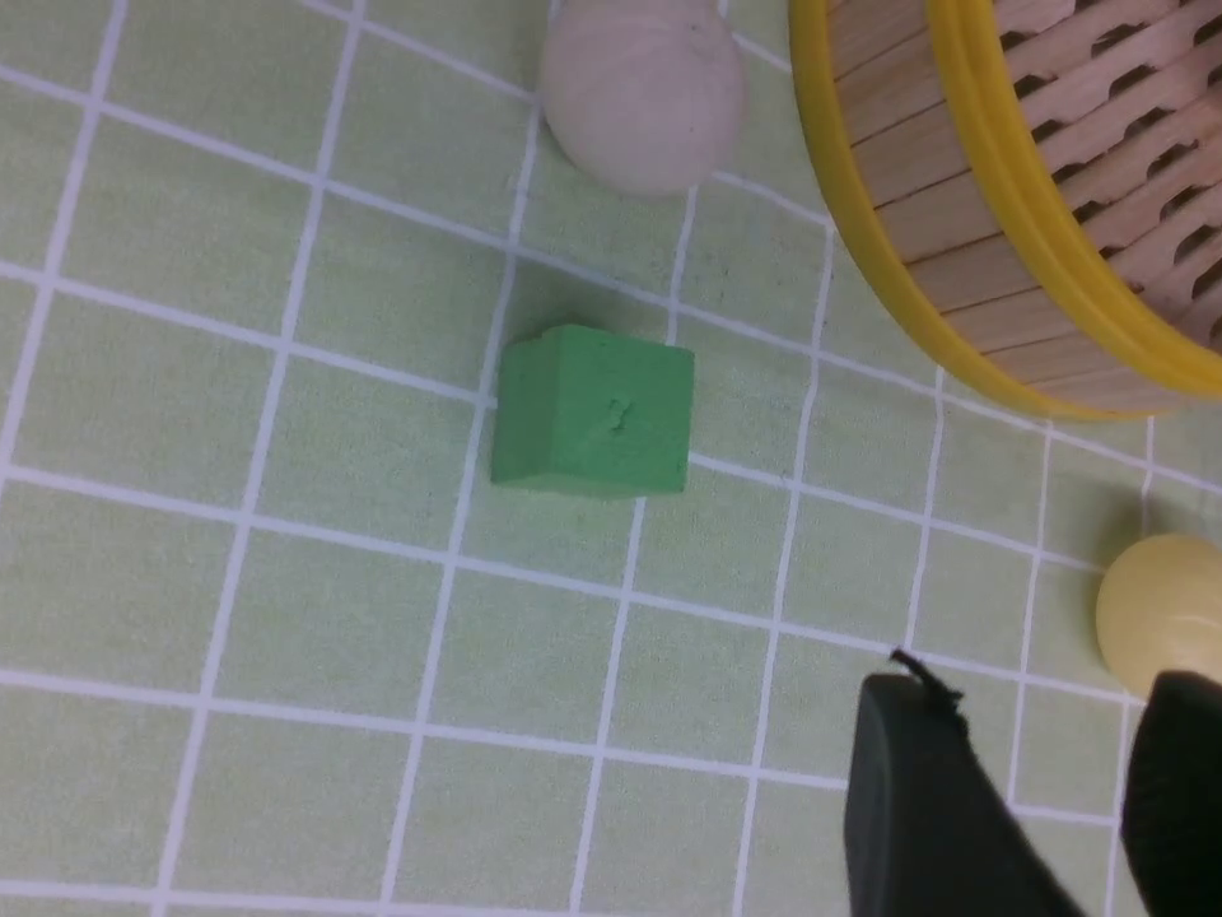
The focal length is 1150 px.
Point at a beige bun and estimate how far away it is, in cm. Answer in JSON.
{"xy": [644, 93], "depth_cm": 27.1}
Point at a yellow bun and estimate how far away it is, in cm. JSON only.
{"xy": [1175, 613], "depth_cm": 34.7}
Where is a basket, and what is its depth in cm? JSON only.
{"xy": [996, 255], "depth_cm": 29.7}
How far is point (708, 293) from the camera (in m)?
0.32
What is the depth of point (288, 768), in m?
0.25
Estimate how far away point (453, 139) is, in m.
0.29
